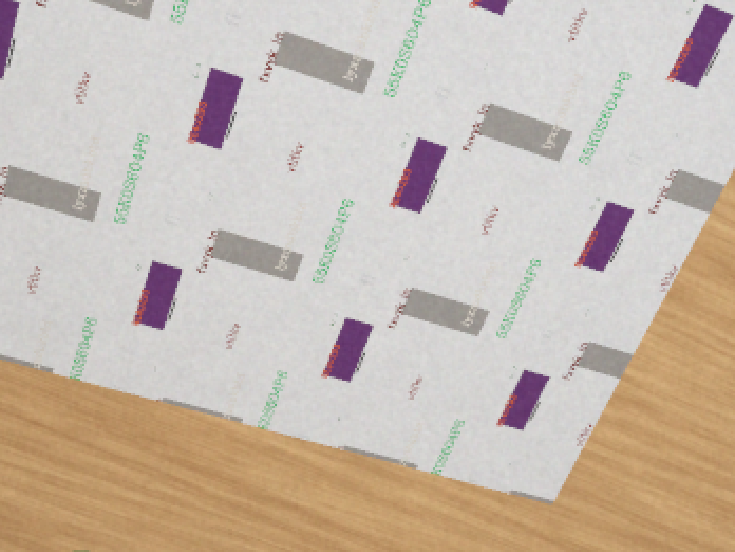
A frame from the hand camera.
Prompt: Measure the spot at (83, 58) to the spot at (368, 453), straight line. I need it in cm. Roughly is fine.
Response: 18

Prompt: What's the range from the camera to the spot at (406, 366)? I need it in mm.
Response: 339

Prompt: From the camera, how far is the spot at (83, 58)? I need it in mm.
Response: 283

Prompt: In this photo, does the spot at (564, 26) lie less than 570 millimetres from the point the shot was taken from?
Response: Yes.

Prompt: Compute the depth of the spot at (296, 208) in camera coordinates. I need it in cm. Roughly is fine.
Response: 31

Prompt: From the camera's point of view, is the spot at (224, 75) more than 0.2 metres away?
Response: Yes.

